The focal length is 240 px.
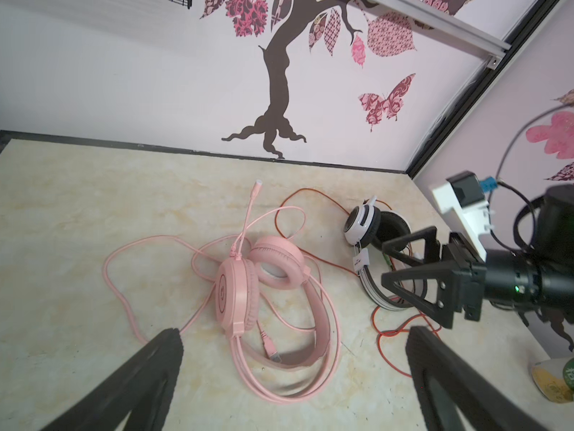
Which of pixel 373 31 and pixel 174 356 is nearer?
pixel 174 356

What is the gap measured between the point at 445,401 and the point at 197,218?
49.1 cm

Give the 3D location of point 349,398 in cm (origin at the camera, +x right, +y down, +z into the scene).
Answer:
(9.8, 26.6, 38.5)

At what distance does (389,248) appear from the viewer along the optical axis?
1.230ft

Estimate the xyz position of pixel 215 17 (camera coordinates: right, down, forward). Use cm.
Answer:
(-14.2, -36.8, 46.5)

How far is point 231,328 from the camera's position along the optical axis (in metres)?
0.339

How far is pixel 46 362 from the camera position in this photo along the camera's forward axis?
1.019 feet

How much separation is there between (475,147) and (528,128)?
137mm

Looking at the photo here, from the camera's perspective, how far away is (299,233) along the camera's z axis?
0.563m

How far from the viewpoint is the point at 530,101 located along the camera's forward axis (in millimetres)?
630

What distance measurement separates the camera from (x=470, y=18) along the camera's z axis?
58.7cm

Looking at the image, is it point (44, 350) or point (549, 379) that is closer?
point (44, 350)

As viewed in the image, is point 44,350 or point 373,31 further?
point 373,31

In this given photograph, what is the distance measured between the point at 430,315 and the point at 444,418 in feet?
0.747

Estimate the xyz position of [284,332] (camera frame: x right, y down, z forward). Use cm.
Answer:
(-0.4, 18.4, 41.6)

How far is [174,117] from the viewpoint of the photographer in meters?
0.582

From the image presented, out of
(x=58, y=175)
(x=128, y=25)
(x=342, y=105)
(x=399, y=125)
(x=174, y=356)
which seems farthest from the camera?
(x=399, y=125)

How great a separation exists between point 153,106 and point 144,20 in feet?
0.520

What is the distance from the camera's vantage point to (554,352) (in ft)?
1.970

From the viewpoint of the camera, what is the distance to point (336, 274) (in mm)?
522

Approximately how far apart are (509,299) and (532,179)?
1.908 feet

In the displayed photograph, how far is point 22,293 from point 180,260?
198 millimetres

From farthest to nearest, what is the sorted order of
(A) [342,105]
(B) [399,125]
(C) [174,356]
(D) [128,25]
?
(B) [399,125] > (A) [342,105] > (D) [128,25] > (C) [174,356]
